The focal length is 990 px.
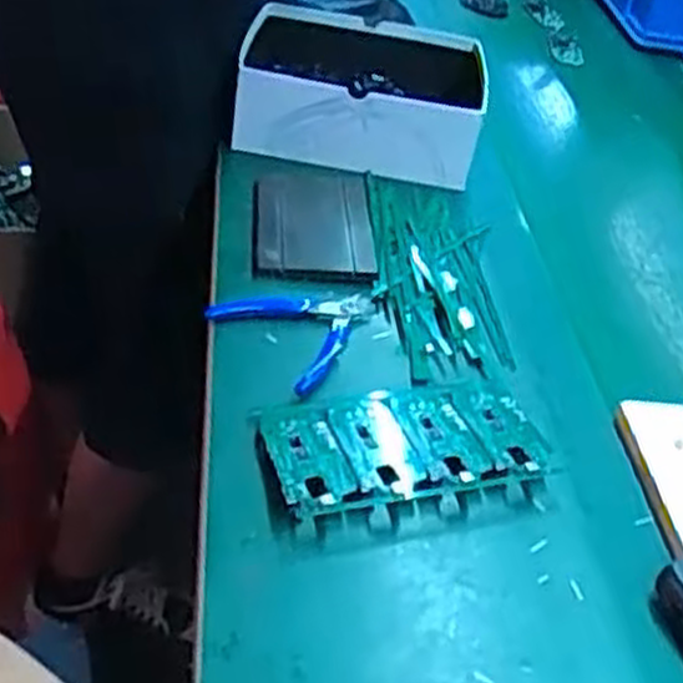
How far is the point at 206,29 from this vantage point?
1236 mm

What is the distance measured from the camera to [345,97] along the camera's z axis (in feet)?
3.05

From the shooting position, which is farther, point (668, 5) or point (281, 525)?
point (668, 5)

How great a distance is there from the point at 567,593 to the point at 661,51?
1.10 meters

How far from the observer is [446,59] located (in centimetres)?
108.2

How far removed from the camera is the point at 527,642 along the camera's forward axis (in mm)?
587

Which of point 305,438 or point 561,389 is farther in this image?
point 561,389

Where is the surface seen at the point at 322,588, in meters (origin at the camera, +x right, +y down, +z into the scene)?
(-0.011, 0.142, 0.595)

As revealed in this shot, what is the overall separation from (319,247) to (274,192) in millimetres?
118

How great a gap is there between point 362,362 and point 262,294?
0.10 m

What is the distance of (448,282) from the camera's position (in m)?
0.85

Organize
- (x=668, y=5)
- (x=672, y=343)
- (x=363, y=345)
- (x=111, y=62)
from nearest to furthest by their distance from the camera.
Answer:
(x=363, y=345)
(x=672, y=343)
(x=111, y=62)
(x=668, y=5)

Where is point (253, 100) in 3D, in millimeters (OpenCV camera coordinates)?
(-85, -234, 943)

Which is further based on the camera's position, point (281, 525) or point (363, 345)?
point (363, 345)

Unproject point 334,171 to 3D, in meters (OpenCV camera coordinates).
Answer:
(-0.007, -0.168, 0.965)

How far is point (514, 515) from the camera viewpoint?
673 mm

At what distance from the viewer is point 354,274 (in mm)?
823

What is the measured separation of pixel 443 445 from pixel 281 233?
0.883 feet

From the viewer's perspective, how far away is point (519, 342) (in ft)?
2.67

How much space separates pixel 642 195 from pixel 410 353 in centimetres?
66.9

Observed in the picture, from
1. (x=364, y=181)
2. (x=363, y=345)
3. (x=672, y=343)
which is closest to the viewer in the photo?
(x=363, y=345)

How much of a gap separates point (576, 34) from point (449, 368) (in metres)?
0.86

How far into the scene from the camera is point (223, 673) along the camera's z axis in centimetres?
54.3
